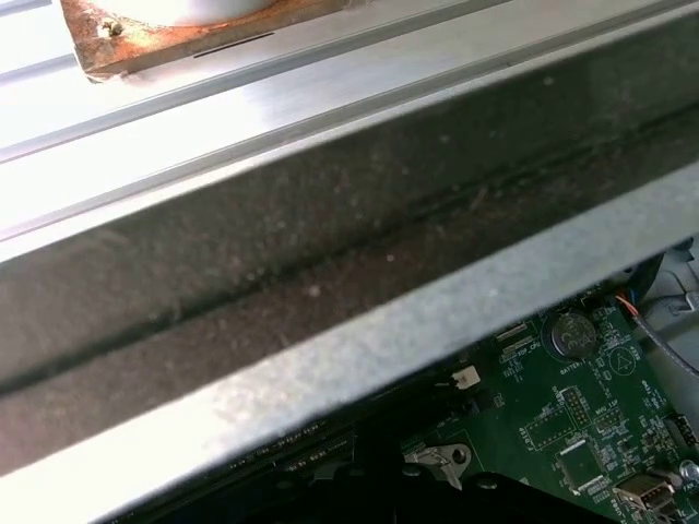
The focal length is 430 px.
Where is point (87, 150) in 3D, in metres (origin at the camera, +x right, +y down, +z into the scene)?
(-0.127, -0.057, 0.208)

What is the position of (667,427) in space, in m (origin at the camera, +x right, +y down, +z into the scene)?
(0.136, 0.069, 0.182)

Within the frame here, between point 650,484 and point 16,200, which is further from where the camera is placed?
point 16,200

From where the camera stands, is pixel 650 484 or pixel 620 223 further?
pixel 650 484

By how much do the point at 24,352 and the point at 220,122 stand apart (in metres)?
0.209

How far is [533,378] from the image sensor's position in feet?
0.600

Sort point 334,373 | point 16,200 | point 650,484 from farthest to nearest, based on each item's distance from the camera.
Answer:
point 16,200 → point 650,484 → point 334,373

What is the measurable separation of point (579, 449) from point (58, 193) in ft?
0.850

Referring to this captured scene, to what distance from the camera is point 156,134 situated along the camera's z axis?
212 millimetres

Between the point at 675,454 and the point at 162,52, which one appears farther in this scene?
the point at 162,52

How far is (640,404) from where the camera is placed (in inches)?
7.28

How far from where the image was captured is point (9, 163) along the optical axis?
0.203 meters

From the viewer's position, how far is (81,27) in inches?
8.33

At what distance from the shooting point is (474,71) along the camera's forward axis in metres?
0.235

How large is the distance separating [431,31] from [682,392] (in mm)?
222

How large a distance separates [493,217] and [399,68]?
0.732ft

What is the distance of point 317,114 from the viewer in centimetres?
22.2

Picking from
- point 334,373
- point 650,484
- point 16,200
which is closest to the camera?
point 334,373

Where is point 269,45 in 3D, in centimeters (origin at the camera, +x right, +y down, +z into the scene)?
(-4.3, -11.8, 22.8)

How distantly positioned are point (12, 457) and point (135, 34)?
241 millimetres

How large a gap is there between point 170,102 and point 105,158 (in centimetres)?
4.3

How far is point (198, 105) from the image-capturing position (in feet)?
0.714

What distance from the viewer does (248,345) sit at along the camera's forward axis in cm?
3.0
